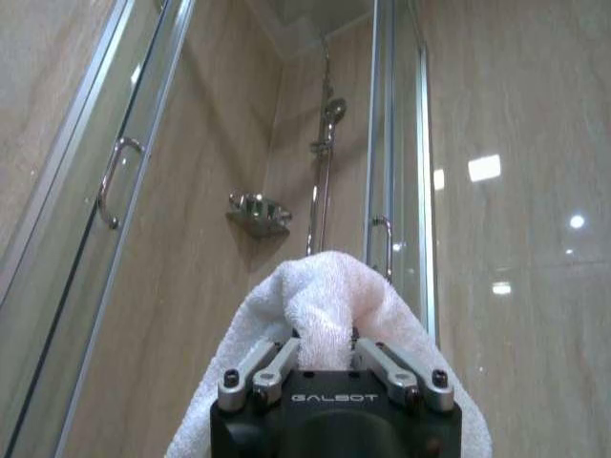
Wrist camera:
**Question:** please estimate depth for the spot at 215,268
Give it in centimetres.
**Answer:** approximately 141.5 centimetres

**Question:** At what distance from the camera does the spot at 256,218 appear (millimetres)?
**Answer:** approximately 1528 millimetres

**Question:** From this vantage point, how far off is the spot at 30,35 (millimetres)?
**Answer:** approximately 962 millimetres

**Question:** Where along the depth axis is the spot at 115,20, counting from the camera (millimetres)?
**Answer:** approximately 1090 millimetres

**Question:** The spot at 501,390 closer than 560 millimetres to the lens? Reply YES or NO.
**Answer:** NO

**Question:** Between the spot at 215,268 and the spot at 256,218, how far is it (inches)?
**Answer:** approximately 10.6 inches

